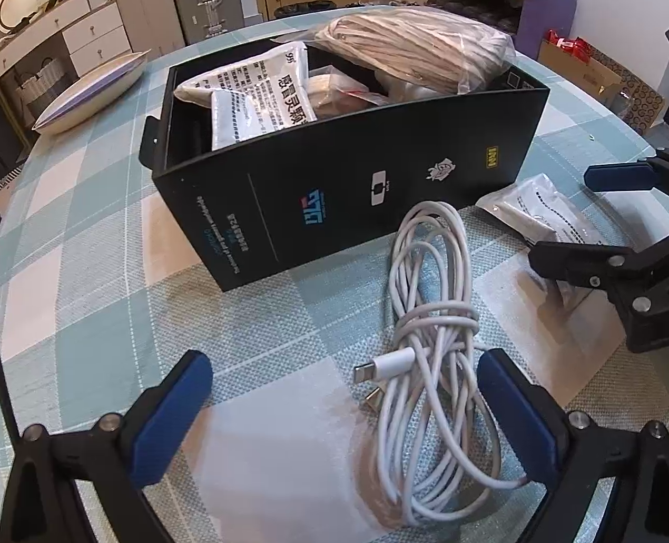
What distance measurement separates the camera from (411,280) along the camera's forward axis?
0.138 meters

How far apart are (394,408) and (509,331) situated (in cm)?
6.8

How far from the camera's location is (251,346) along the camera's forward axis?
135 millimetres

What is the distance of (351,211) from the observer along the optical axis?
137mm

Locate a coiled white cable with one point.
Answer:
[429, 357]

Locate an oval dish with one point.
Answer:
(90, 93)

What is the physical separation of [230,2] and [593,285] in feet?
6.423

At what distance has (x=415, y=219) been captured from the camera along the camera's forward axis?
0.474 ft

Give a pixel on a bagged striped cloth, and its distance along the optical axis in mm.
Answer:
(413, 46), 115 mm

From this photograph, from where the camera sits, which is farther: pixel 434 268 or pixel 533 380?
pixel 434 268

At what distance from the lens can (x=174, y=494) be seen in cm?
9.9

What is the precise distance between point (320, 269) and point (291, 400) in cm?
6.3

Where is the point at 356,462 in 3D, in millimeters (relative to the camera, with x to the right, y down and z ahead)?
(8, 73, 107)

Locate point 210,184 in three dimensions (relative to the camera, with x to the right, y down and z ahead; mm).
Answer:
(-41, -28, 99)

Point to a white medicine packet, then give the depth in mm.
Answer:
(533, 209), 155 mm

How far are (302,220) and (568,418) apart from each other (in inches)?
4.60

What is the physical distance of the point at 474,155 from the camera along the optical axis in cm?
13.6

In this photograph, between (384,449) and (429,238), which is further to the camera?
(429,238)

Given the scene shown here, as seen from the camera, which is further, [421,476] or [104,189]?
[104,189]

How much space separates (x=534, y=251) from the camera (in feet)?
0.435

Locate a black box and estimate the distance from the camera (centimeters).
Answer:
(349, 183), 12.3 centimeters

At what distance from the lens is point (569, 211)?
0.508ft
